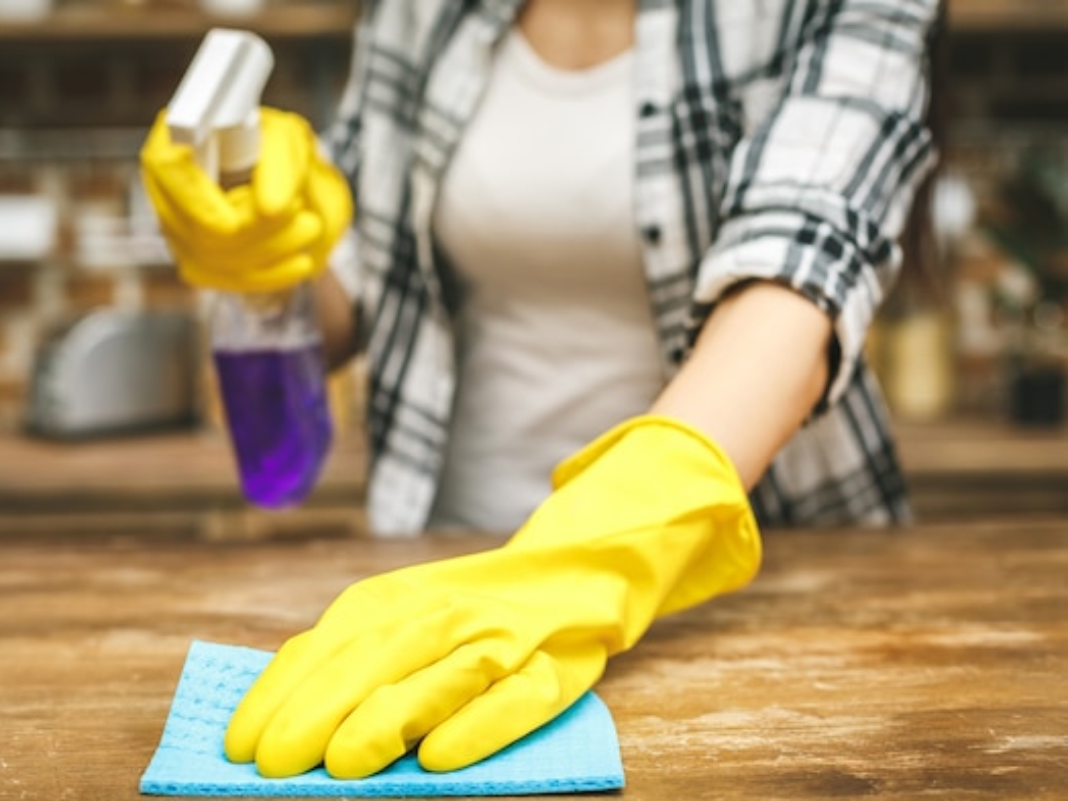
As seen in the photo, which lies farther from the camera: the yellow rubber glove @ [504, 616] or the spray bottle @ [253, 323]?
spray bottle
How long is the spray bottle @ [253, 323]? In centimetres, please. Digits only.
25.8
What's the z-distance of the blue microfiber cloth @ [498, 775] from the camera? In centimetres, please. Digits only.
81.9
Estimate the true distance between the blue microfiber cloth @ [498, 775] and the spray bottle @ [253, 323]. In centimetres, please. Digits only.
40.3
